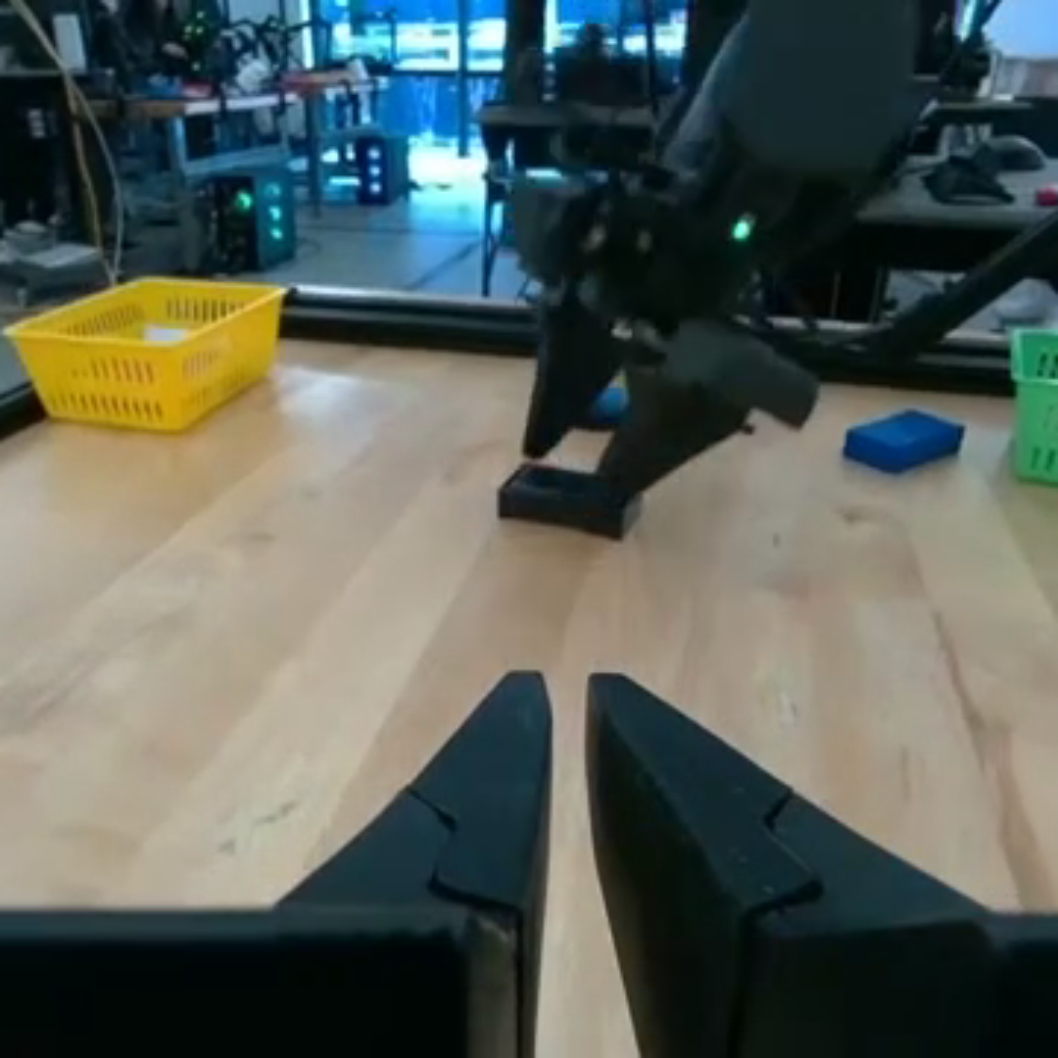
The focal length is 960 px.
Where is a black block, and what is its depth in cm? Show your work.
Position in the image: (556, 498)
Opposite edges: (501, 487), (637, 512)
Size in the image = √((637 − 501)² + (512 − 487)²) = 138 px
True size ≈ 6.5 cm
Distance = focal length × true size ÷ size in the image = 960 × 6.5 ÷ 138 = 45.2 cm
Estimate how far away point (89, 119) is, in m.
3.513
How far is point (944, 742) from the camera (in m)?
0.304
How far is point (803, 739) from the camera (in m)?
0.305
